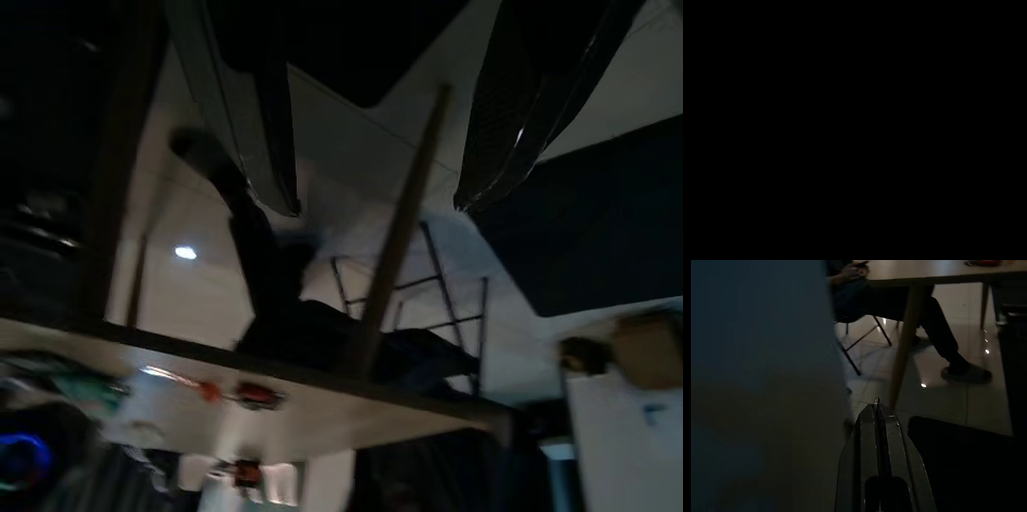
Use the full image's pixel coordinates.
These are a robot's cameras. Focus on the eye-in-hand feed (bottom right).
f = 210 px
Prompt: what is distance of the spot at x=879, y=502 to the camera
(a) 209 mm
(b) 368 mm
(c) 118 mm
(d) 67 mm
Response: (d)

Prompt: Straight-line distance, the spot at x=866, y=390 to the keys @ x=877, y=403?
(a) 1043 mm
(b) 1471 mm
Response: (a)

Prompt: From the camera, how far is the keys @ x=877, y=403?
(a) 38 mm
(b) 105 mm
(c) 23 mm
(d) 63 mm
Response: (b)

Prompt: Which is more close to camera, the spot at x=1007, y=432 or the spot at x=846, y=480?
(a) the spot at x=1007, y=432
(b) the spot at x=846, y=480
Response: (b)

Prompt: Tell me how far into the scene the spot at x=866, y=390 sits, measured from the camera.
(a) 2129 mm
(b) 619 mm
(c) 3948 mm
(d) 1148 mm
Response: (d)

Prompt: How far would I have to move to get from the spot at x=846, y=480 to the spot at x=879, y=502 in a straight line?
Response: 13 mm

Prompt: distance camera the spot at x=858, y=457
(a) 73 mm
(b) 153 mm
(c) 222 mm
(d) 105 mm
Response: (a)

